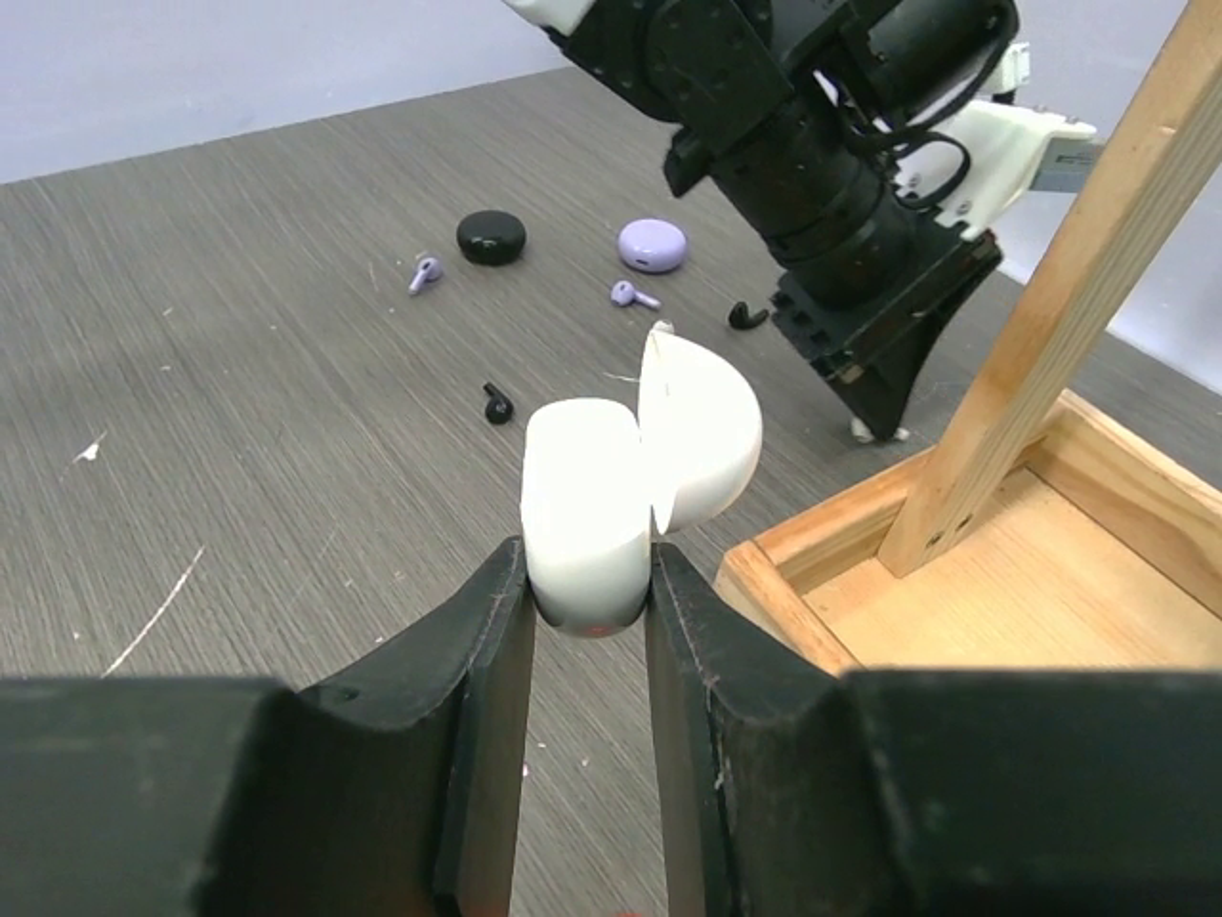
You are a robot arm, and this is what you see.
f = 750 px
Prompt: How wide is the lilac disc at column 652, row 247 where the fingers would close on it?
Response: Around 47 mm

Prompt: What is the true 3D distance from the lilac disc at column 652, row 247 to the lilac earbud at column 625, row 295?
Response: Around 49 mm

